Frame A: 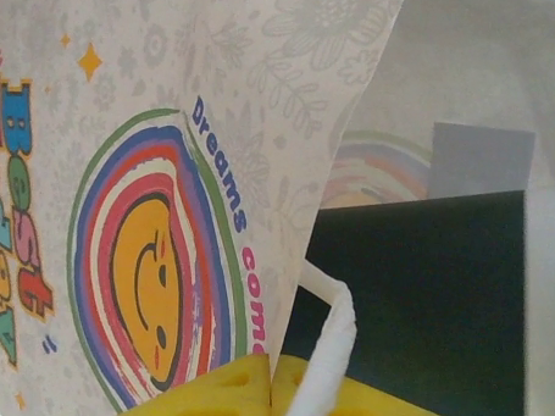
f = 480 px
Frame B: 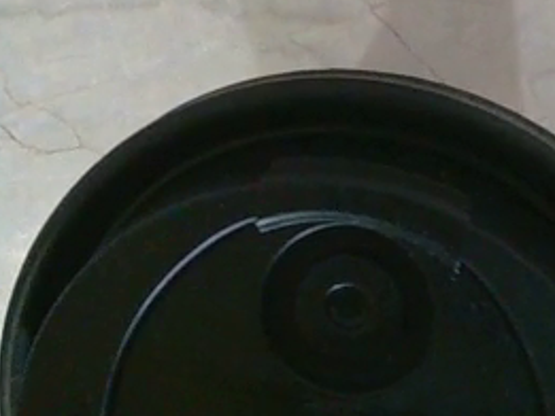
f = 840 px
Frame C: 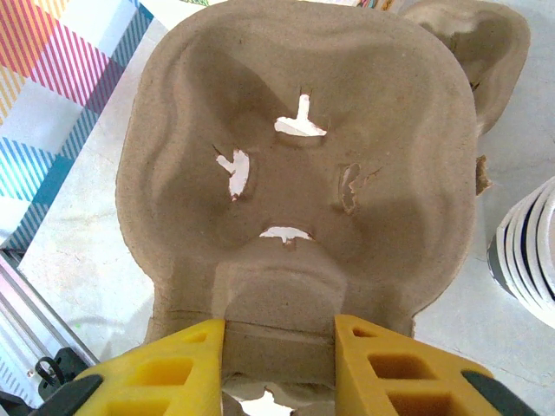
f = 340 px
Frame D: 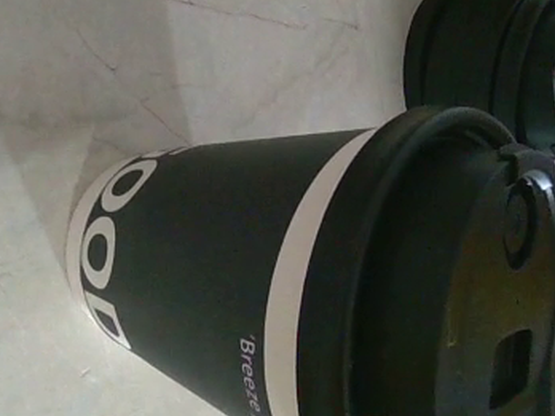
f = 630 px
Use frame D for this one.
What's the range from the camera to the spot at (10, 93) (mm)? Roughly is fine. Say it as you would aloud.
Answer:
One hundred sixty-eight millimetres.
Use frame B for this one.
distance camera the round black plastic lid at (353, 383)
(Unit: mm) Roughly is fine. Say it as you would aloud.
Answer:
Ninety millimetres.
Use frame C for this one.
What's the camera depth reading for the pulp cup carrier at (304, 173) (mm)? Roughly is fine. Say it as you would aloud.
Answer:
One hundred forty-one millimetres.
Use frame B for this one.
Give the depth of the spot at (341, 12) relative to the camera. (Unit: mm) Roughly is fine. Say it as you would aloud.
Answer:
Two hundred two millimetres.
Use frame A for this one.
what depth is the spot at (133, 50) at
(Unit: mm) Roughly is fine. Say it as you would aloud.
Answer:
One hundred fifty-two millimetres.
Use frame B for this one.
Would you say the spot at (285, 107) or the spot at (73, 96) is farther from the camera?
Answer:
The spot at (73, 96).
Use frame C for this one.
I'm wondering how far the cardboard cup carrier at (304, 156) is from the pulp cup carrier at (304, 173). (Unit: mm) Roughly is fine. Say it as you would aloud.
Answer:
Seven millimetres.
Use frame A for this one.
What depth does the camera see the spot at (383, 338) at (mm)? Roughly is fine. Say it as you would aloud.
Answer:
One hundred twelve millimetres.
